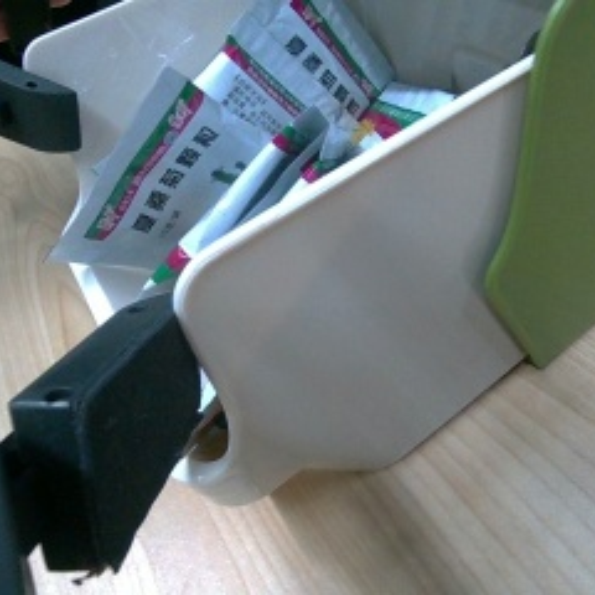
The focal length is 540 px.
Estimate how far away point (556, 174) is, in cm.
12.2
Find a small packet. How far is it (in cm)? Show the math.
Position in the image: (184, 149)
Edges: (111, 264), (216, 102)
Size in pixels = sqrt((216 - 111)^2 + (264 - 102)^2) = 193 px
Physical size ≈ 6.6 cm
Distance from the camera = focal length * physical size / size in pixels = 540 * 6.6 / 193 = 18.5 cm
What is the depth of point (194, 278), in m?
0.076
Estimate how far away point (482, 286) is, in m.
0.138
